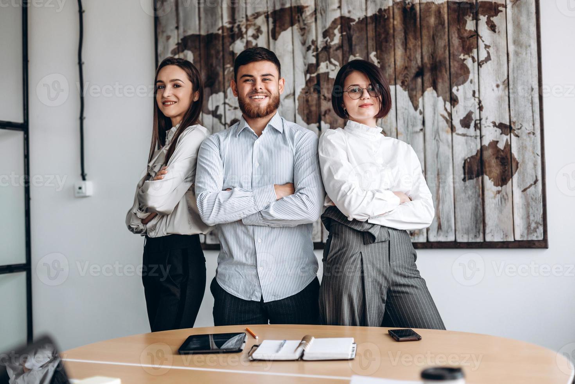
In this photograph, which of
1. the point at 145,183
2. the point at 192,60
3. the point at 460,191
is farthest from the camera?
the point at 192,60

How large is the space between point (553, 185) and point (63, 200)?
2.93 m

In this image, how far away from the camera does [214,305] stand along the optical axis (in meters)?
1.88

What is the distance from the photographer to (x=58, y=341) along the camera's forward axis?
3.10 metres

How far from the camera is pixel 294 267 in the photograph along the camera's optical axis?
1855 millimetres

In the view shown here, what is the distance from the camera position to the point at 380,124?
245cm

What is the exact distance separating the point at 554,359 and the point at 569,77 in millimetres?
1616

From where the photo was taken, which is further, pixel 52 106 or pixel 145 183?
pixel 52 106

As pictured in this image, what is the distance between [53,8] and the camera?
10.3 ft

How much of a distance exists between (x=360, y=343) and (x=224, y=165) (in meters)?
0.97

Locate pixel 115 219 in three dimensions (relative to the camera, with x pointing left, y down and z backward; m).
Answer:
(1.10, 0.17, -2.94)

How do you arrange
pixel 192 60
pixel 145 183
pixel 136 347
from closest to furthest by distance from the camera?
pixel 136 347, pixel 145 183, pixel 192 60

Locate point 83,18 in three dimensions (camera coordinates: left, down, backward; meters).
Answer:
(1.35, -1.15, -3.04)

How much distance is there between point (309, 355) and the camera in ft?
3.92

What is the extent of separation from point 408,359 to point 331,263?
596 mm

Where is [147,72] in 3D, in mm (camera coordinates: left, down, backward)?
(878, -748, -2875)

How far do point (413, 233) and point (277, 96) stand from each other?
1030 mm

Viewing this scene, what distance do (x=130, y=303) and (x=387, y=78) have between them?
2.08 m

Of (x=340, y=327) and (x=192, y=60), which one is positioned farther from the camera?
(x=192, y=60)

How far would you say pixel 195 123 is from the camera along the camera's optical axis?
7.10 feet

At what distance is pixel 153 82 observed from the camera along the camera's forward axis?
288 cm

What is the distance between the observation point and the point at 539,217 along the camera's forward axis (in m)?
2.24
